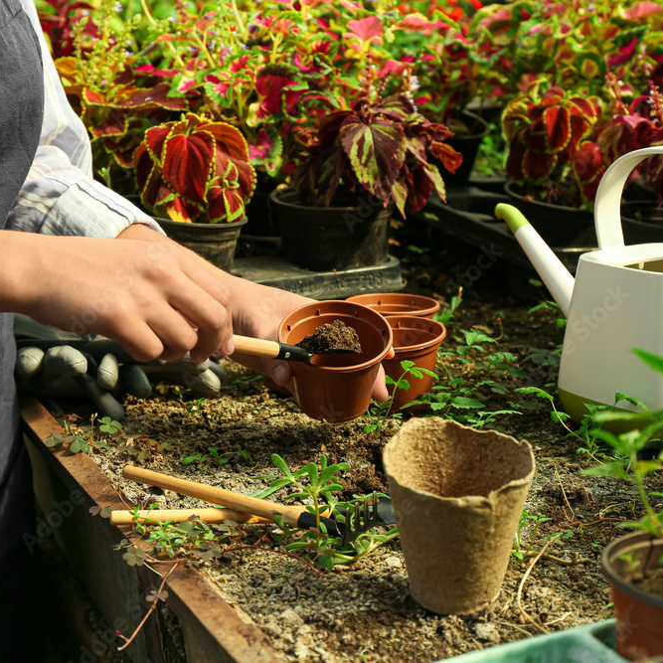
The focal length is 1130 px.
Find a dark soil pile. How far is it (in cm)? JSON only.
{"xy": [331, 339], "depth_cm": 79.1}
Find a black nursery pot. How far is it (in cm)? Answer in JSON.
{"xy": [331, 231], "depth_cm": 106.7}
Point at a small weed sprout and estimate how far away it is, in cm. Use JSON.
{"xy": [324, 505], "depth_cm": 72.3}
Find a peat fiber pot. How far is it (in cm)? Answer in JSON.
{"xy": [455, 509], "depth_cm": 60.4}
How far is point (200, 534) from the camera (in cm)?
70.3
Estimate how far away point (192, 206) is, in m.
1.02
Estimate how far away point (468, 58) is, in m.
1.26
